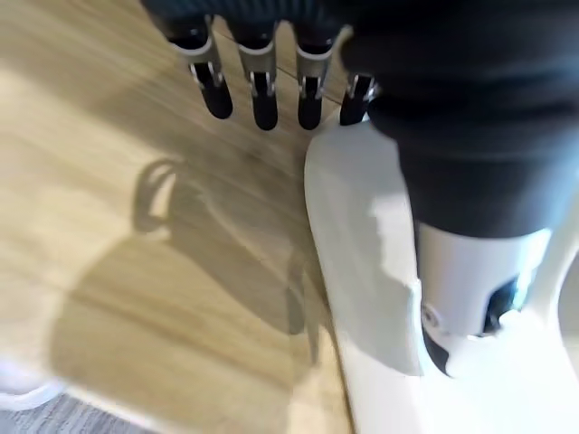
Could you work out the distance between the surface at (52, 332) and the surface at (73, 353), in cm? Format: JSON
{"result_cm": 1.4}
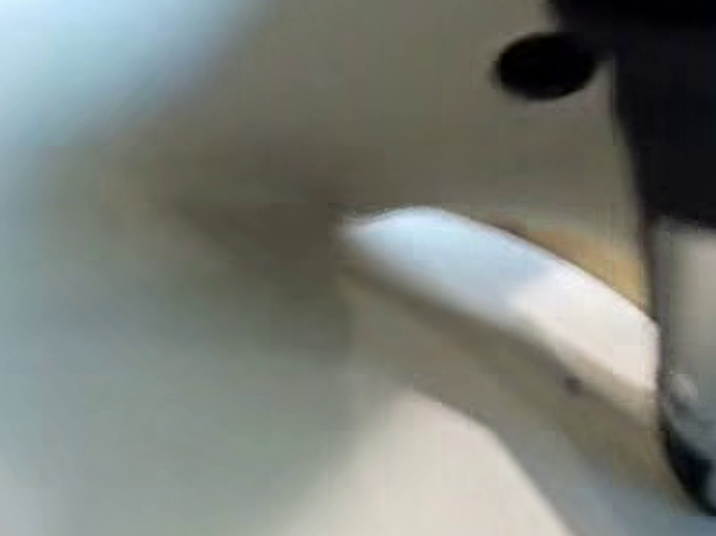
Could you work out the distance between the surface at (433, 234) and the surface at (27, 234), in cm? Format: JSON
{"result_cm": 10.2}
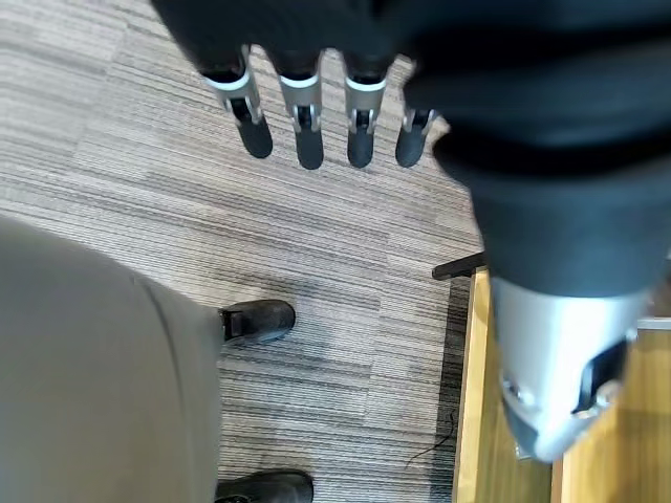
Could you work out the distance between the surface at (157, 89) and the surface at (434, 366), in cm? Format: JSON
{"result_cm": 71.9}
